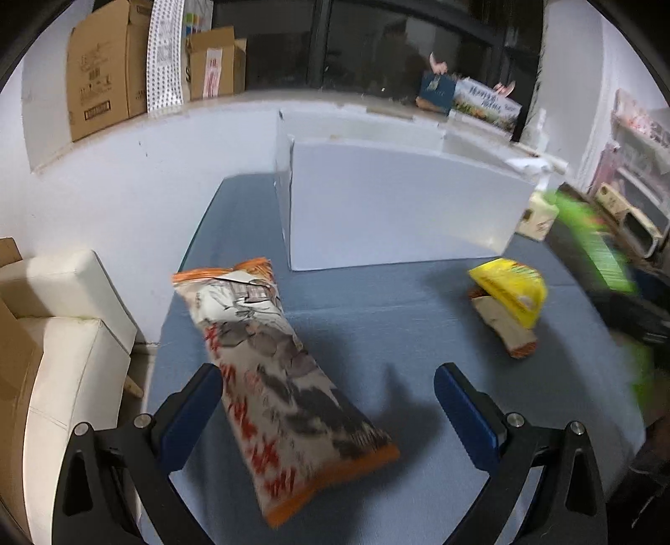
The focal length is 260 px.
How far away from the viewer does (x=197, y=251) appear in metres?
0.25

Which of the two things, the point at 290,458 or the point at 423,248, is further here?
the point at 423,248

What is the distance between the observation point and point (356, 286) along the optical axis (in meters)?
0.23

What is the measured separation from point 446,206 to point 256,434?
234 millimetres

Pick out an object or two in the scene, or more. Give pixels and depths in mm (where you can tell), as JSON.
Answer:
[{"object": "long grey-and-orange snack bag", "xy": [277, 369], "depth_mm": 126}, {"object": "white sofa", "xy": [76, 336]}, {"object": "yellow packet", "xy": [511, 289], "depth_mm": 216}, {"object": "small grey-and-orange packet", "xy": [507, 327], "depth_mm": 190}]

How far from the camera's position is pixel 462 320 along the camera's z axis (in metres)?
0.21

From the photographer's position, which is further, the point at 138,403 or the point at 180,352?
the point at 138,403

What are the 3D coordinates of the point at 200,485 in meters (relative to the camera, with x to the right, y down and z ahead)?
(-0.075, 0.113, 0.103)

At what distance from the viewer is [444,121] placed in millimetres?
430

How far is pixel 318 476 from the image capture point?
10.3cm

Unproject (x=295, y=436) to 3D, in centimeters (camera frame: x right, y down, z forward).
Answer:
(-1.7, 7.0, 10.9)

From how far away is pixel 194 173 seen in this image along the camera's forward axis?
14.75 inches

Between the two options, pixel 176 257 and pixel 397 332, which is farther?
pixel 176 257

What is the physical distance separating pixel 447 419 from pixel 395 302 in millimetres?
110

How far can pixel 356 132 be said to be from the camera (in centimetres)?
32.7

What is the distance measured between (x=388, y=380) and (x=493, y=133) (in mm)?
849

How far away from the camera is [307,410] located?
11.6cm

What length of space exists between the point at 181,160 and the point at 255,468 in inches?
18.00
